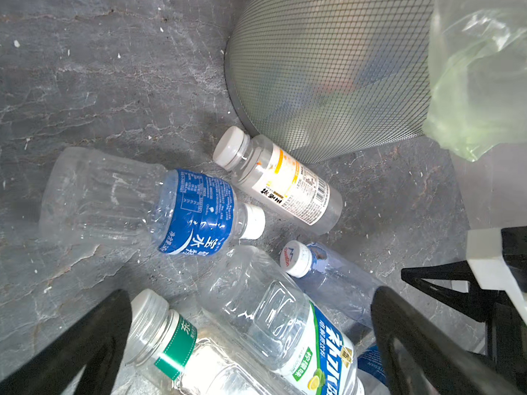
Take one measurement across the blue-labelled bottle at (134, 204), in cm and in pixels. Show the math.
True size ≈ 16.0 cm
Opposite edges: (44, 192), (264, 223)
Size in pixels = √((264 - 44)² + (223 - 192)²) = 222 px
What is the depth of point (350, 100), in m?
0.202
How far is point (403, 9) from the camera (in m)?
0.142
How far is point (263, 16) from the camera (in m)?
0.231
